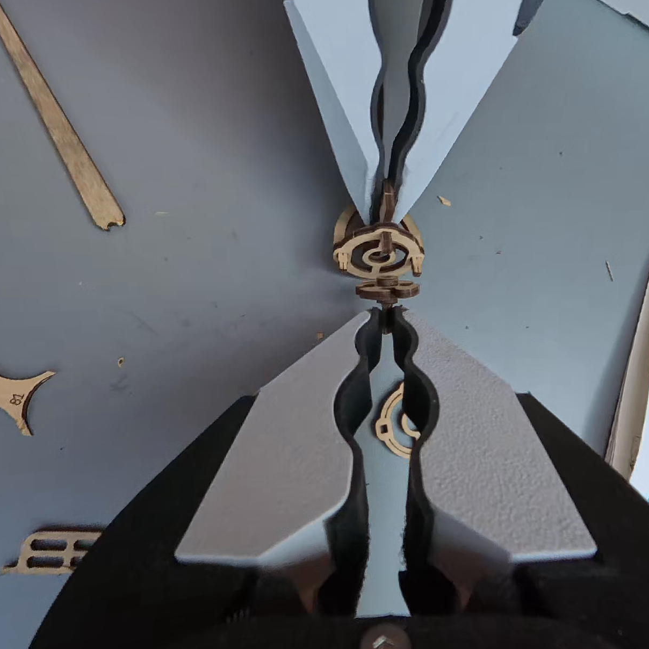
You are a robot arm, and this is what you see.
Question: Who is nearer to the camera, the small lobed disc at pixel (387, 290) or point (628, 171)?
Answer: the small lobed disc at pixel (387, 290)

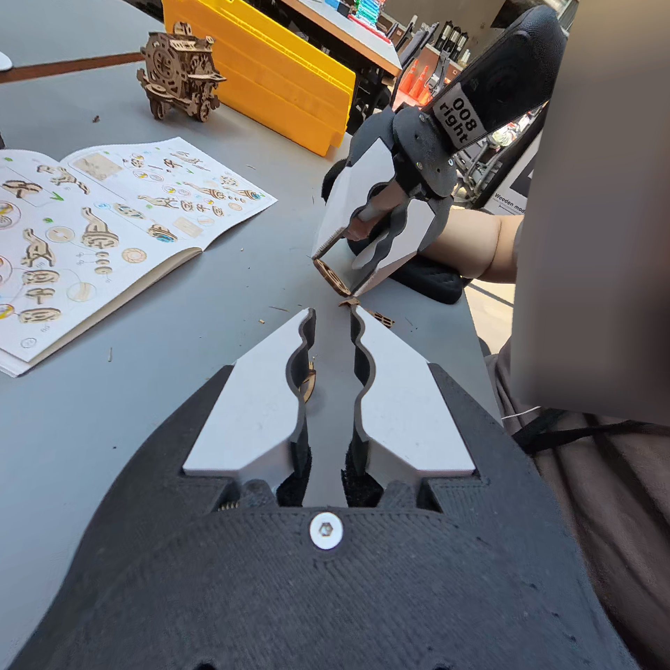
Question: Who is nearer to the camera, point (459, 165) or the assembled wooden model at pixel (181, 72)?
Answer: the assembled wooden model at pixel (181, 72)

